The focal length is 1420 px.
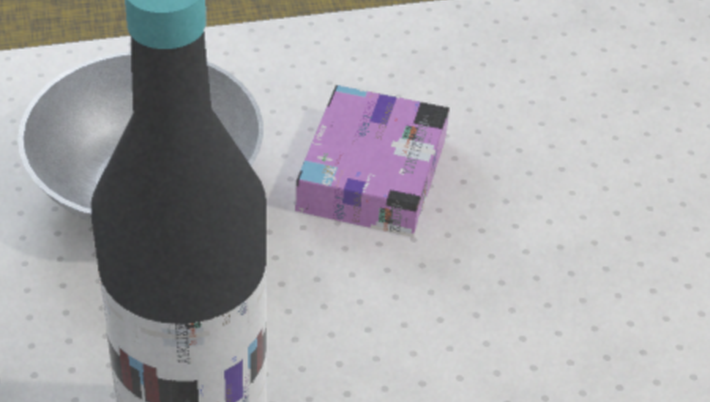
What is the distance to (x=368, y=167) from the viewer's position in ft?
2.794

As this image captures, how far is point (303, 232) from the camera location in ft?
2.794

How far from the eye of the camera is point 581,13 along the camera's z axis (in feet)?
3.304

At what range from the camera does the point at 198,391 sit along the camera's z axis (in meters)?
0.643

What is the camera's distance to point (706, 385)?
30.96 inches

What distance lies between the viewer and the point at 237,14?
2.114 metres
